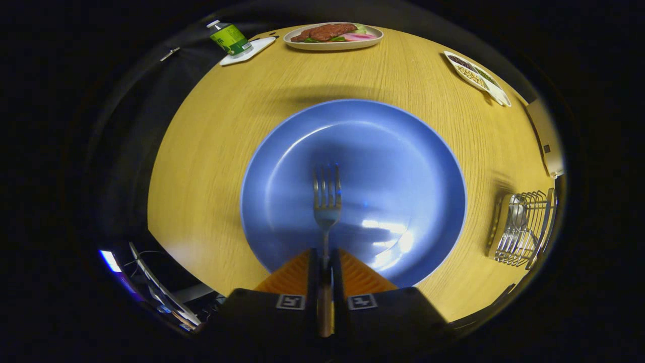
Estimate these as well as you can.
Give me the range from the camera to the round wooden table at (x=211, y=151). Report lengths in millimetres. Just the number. 198
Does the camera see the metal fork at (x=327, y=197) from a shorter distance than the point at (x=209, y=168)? Yes.
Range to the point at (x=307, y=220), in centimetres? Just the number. 15.6
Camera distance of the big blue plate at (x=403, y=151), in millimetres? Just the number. 147
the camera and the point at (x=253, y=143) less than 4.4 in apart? No.
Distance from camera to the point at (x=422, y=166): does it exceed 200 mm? No.
